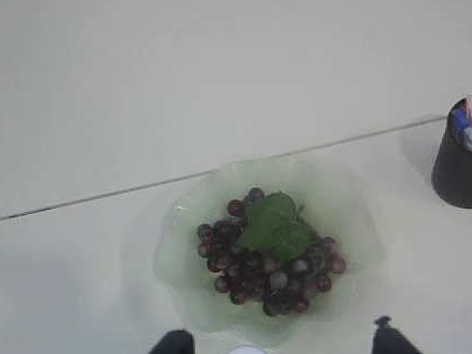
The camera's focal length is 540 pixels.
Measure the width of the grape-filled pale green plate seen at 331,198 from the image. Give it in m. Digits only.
0.23
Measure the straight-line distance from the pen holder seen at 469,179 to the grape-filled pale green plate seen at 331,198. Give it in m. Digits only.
0.14
